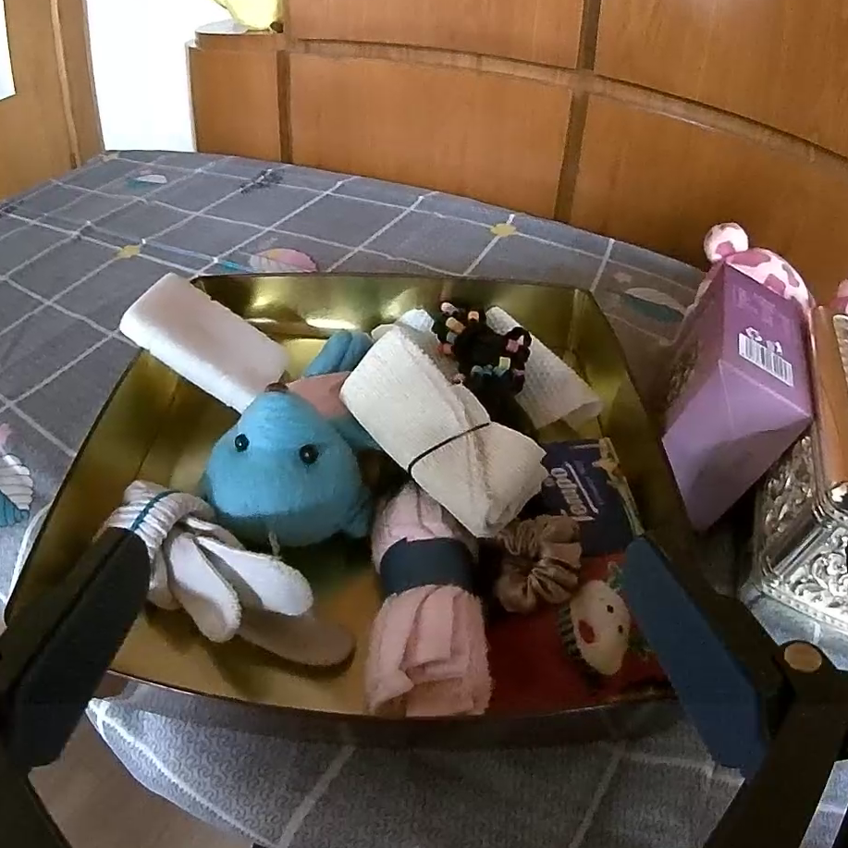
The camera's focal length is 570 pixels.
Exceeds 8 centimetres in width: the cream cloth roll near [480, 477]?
No.
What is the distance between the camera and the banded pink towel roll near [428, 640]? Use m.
Close to 0.183 metres.
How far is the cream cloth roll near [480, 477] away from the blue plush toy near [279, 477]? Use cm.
8.5 centimetres
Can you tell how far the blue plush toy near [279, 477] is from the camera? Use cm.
I'd say 23.8 centimetres.
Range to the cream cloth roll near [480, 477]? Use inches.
The camera is 8.7 inches from the cream cloth roll near [480, 477].
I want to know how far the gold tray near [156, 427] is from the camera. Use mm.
The gold tray near [156, 427] sits about 321 millimetres away.
